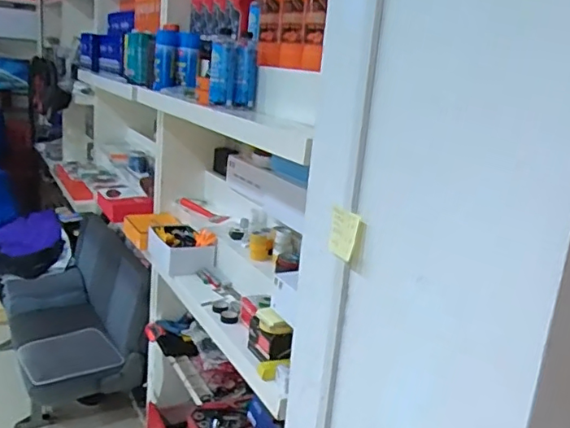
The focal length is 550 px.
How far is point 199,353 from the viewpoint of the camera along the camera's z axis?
2291mm

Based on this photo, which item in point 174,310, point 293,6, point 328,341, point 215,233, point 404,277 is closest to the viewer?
point 404,277

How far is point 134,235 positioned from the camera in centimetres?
209.6

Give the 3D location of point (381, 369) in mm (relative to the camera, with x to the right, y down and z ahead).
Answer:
(150, 240, 851)

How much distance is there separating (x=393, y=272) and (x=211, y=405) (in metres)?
1.296

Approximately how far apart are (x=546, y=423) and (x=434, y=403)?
0.555ft

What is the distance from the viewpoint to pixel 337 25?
2.892ft

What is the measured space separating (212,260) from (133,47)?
95.1cm

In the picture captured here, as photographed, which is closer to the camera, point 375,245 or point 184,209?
point 375,245

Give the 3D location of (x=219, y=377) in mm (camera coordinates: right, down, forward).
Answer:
(-253, 630, 2119)

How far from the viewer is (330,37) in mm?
905

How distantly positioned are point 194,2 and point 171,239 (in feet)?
2.865

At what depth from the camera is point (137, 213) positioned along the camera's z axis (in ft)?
7.564

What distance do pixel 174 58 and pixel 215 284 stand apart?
76.9 cm

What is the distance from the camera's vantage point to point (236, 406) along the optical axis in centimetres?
188.2

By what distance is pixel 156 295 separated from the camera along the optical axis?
93.45 inches

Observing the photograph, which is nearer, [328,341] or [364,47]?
[364,47]

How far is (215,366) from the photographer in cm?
218.2

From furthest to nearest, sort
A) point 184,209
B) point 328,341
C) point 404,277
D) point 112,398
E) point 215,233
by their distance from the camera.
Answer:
1. point 112,398
2. point 184,209
3. point 215,233
4. point 328,341
5. point 404,277

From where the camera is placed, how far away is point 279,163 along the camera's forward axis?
67.49 inches

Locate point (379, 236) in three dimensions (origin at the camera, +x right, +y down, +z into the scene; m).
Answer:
(0.141, 0.034, 0.823)

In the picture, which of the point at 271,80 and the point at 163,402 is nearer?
the point at 271,80

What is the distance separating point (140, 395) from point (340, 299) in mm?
2095
